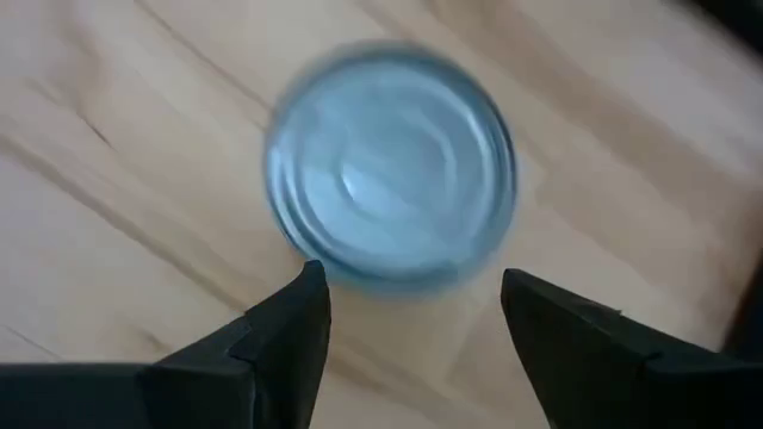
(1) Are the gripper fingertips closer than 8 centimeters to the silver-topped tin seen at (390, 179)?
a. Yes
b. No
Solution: a. Yes
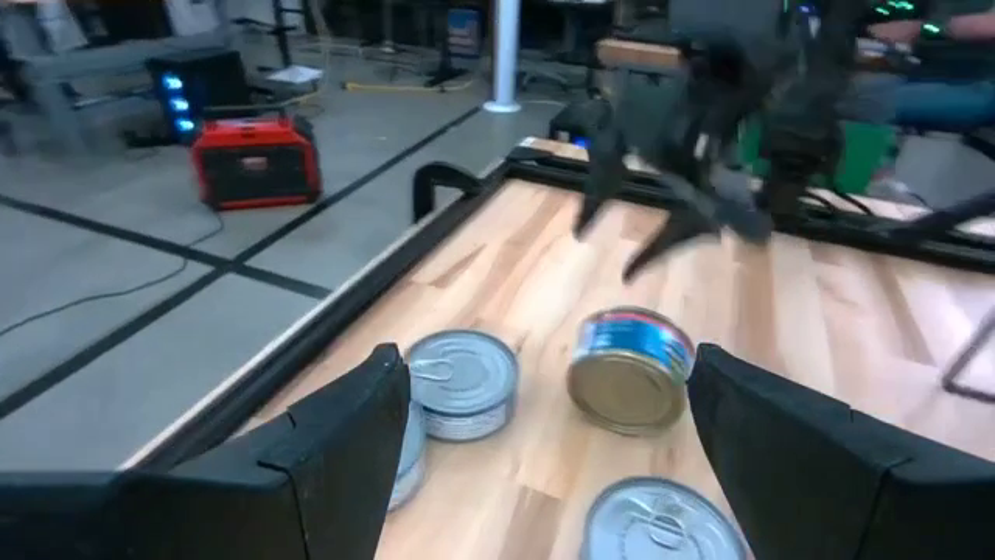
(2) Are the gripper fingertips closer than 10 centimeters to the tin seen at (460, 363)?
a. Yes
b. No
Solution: b. No
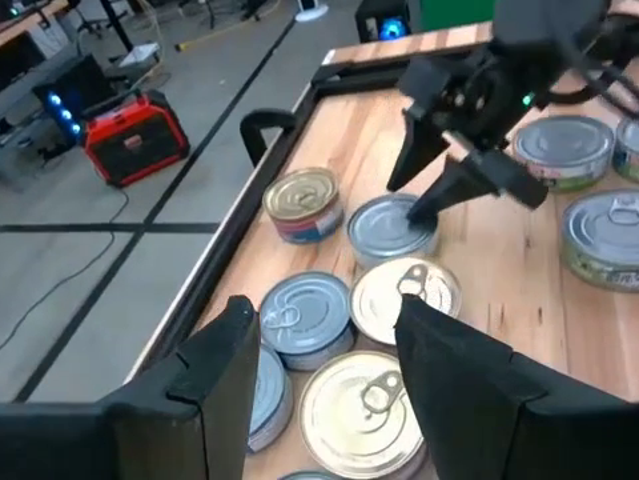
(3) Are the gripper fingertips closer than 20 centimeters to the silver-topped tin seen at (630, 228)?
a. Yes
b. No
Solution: b. No
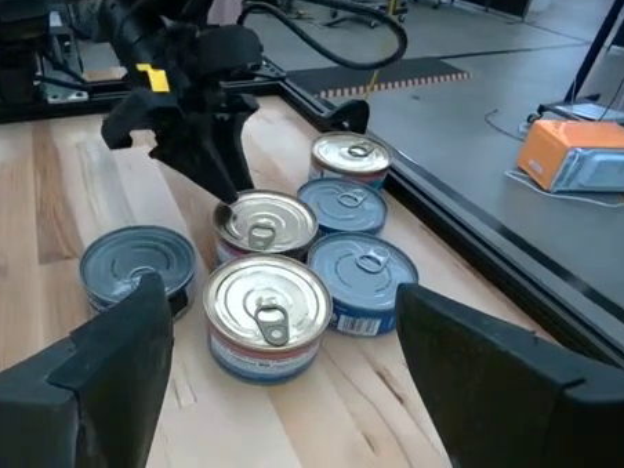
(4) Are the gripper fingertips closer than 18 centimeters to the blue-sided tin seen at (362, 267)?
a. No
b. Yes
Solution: a. No
